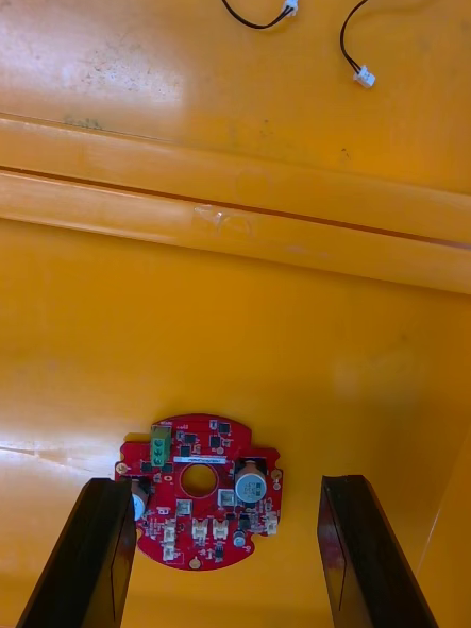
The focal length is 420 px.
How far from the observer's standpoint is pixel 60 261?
0.200 metres

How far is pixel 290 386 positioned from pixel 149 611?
0.178m

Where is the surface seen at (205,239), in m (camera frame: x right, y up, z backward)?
(-0.010, 0.024, -0.135)

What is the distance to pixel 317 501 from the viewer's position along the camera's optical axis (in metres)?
0.248

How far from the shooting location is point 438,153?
18.9cm

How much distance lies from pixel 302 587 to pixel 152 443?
141mm

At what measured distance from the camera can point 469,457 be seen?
23.6 centimetres

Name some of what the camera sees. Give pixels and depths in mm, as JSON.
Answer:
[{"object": "red round board", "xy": [200, 508], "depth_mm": 234}]

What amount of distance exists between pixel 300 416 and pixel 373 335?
0.192ft

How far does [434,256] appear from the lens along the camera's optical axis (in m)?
0.138

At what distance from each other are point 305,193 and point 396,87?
93 millimetres

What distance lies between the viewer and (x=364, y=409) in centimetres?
22.9

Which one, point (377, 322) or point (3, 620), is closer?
point (377, 322)

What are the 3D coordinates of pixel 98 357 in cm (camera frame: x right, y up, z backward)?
(-7.0, -2.2, -21.5)

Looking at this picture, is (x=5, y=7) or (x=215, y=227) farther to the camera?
(x=5, y=7)

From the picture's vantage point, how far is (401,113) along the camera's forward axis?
183 millimetres

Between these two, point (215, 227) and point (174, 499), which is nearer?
point (215, 227)

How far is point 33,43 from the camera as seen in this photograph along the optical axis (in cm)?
17.1
